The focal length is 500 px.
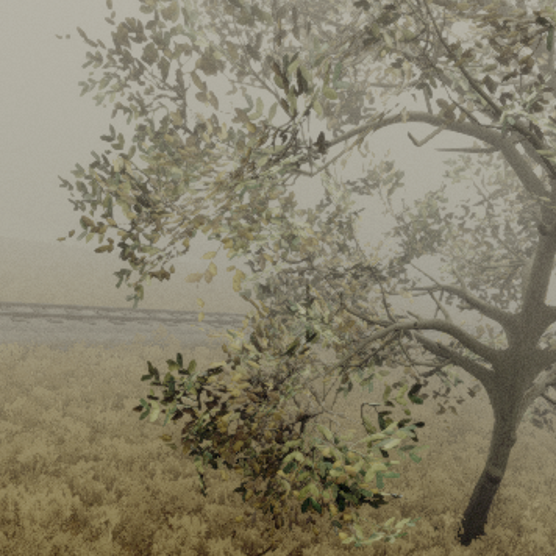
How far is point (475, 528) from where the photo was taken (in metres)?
8.57

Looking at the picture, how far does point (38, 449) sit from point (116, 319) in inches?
418

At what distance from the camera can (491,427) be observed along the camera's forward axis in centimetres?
1483

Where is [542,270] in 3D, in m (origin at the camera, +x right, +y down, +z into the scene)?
(4.75, -0.10, 8.59)

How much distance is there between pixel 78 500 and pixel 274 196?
5.91 metres

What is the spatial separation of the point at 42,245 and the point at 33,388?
3285 cm

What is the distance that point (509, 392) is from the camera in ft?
28.2

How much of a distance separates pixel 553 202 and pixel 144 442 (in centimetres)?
934

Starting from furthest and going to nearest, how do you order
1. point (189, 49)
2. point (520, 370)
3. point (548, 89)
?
point (520, 370), point (189, 49), point (548, 89)

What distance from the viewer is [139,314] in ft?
70.3

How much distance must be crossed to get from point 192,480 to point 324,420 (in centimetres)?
547

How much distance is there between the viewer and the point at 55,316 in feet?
58.9

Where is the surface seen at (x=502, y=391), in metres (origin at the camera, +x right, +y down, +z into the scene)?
(4.14, 2.10, 8.70)

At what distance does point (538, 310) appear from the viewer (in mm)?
8624

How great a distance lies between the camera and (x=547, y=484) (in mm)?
12051

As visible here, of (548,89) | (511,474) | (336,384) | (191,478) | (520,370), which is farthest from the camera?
(336,384)

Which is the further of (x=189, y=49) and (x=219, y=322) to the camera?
(x=219, y=322)

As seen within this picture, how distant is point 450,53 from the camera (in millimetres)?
5178

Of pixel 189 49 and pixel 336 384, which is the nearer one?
pixel 189 49

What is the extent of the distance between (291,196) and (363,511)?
5.98 m

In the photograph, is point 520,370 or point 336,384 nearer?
point 520,370

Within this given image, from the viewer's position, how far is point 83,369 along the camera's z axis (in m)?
14.2
